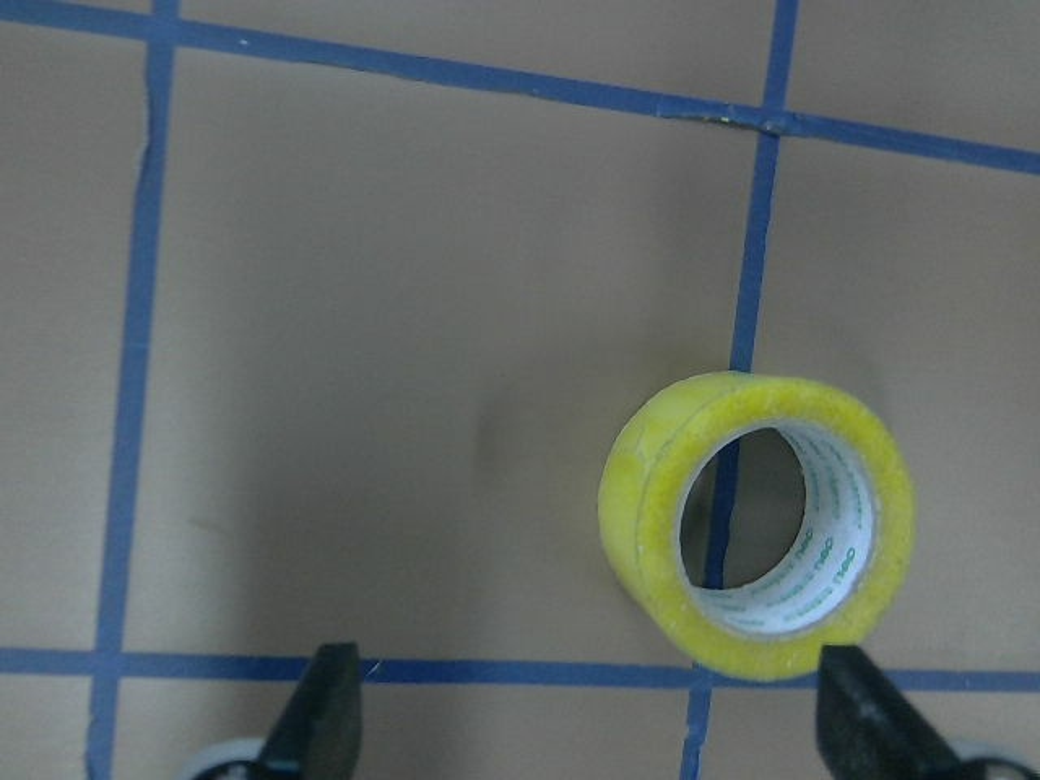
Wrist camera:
how far away is the tape at column 764, row 629 from the camera in this shot
In centimeters, please. Return JSON.
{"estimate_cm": 28.3}
In this image, is the tape at column 764, row 629 narrower than 20 centimetres? Return JSON.
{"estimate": true}
